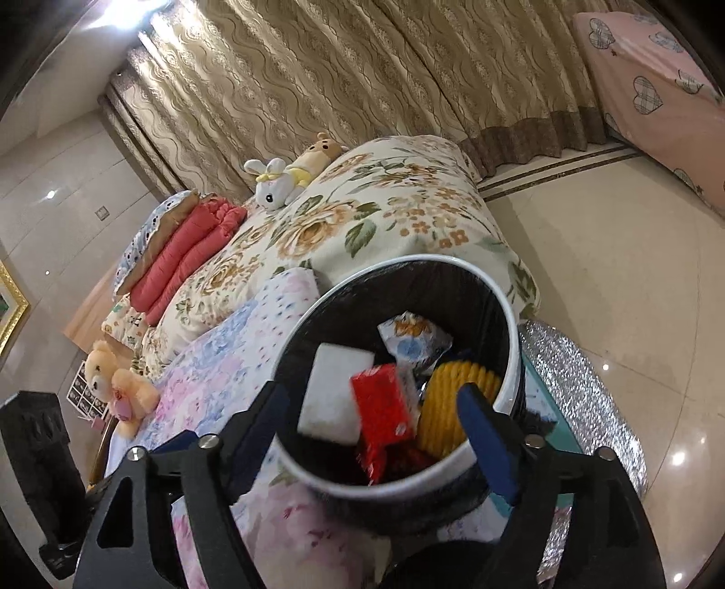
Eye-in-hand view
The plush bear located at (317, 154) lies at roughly 0.831 m from the camera.
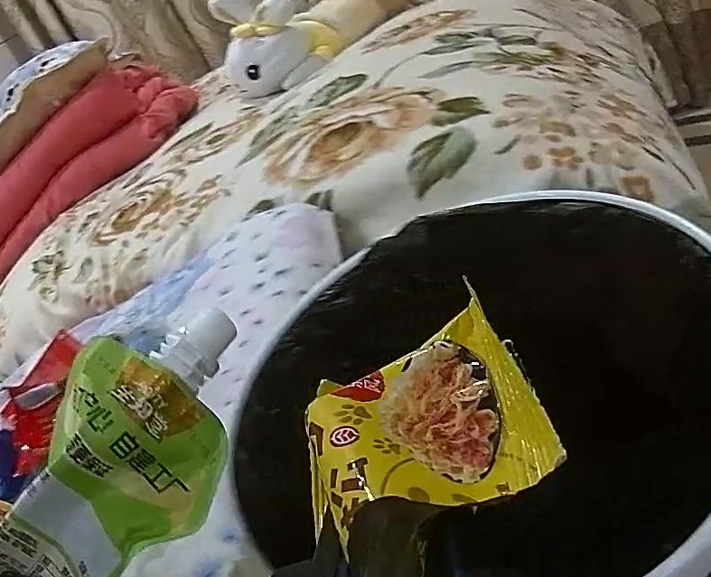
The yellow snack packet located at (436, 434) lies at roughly 0.100 m from the camera.
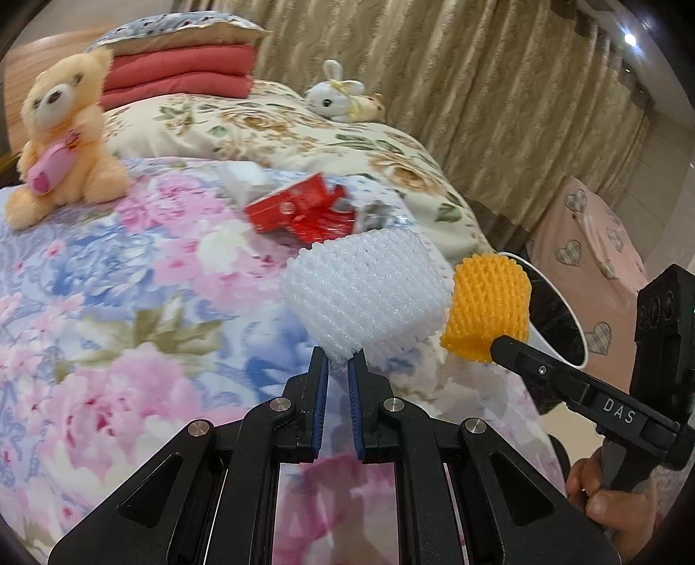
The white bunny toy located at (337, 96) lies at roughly 0.656 m from the camera.
